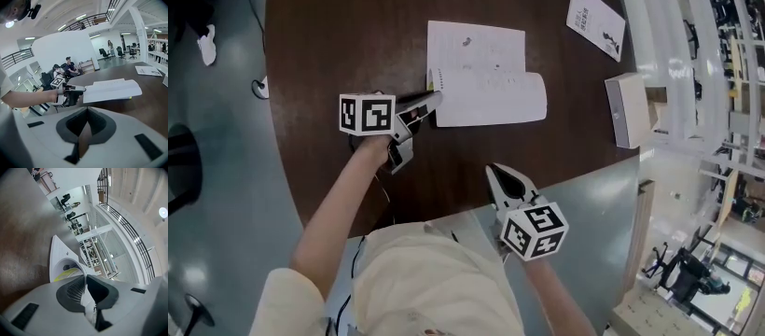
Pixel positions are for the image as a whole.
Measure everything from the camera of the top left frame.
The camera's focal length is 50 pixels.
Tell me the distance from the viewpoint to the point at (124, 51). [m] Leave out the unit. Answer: 3.56
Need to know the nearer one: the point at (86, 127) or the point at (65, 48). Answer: point at (86, 127)
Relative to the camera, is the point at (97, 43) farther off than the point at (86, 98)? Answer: yes
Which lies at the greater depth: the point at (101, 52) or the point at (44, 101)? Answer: point at (101, 52)
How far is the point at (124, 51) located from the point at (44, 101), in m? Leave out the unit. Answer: 6.44
